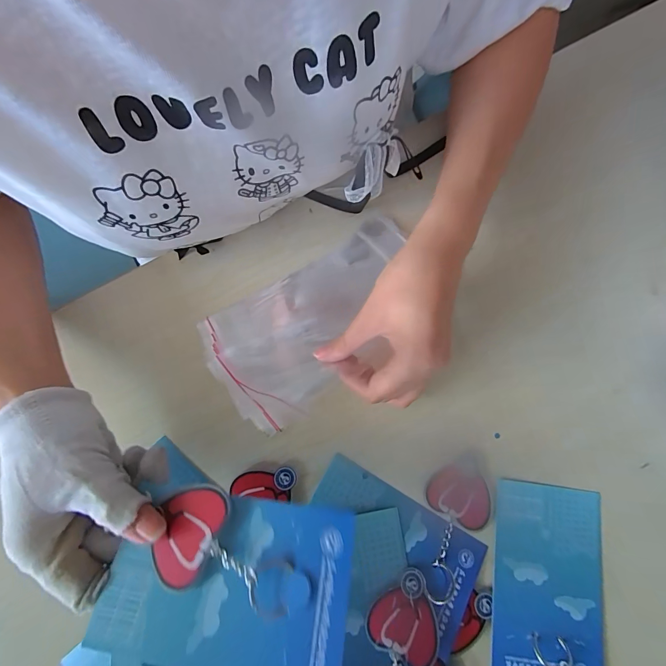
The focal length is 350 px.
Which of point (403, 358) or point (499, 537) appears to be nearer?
point (403, 358)

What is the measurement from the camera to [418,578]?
0.832 feet

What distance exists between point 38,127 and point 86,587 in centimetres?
23.3

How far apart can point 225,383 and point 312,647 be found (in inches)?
7.14

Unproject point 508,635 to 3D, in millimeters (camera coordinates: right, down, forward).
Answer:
(128, 221, 254)

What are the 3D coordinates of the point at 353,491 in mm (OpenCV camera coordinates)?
(16, 123, 271)

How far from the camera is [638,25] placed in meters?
0.332

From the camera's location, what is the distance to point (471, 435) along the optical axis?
0.283 m

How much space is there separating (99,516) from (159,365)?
0.425ft

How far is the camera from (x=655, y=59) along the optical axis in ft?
1.071

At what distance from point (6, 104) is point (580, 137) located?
1.523 feet

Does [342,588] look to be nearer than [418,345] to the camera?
Yes

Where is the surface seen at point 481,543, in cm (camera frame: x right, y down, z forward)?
(11.3, 16.0, 26.5)

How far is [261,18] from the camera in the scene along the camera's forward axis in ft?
0.521

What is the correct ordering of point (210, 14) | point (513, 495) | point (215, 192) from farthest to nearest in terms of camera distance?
point (513, 495)
point (215, 192)
point (210, 14)

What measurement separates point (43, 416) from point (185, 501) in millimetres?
97

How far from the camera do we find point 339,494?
10.61 inches

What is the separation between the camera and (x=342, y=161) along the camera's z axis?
0.787 feet

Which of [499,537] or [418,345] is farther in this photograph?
[499,537]

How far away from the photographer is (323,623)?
173 mm

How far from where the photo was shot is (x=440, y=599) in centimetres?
25.3

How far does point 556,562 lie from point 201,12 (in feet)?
1.302

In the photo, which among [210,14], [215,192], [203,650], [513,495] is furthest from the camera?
[513,495]
